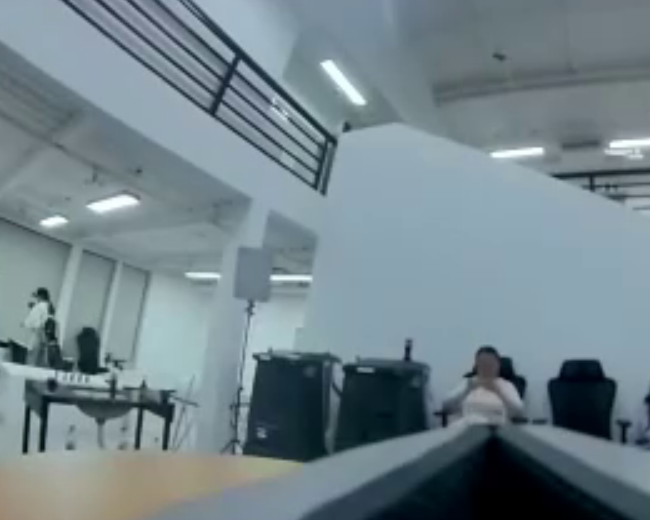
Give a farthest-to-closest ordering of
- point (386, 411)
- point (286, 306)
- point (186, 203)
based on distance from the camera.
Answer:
point (286, 306) → point (186, 203) → point (386, 411)

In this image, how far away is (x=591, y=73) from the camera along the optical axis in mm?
4068

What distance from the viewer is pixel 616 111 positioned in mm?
4433

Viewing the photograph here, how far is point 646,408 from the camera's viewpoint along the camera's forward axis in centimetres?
165.6

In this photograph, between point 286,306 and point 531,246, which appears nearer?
point 531,246

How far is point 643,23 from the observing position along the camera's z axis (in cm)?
296.6

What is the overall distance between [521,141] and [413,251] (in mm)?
4452

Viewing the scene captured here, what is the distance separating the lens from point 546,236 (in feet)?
8.384

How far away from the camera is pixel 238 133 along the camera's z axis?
3164 millimetres

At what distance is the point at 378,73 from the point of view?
475.9cm

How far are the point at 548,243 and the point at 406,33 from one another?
361.0 cm

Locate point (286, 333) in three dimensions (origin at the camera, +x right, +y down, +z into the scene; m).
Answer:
(-0.578, 1.060, 5.650)

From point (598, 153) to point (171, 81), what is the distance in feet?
21.424

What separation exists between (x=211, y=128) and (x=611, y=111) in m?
5.652

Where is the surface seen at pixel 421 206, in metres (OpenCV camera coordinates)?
(0.838, -0.485, 3.278)

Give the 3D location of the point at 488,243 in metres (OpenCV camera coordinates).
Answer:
(1.293, -0.128, 2.815)

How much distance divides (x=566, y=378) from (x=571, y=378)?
0.113 ft

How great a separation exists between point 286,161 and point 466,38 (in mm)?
2921

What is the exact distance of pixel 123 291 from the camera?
5903mm

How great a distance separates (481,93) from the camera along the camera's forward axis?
5.160 m

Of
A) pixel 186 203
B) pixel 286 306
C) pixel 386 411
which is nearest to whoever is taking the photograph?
pixel 386 411

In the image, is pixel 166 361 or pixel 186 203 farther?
pixel 166 361

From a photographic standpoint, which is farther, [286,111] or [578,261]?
[286,111]
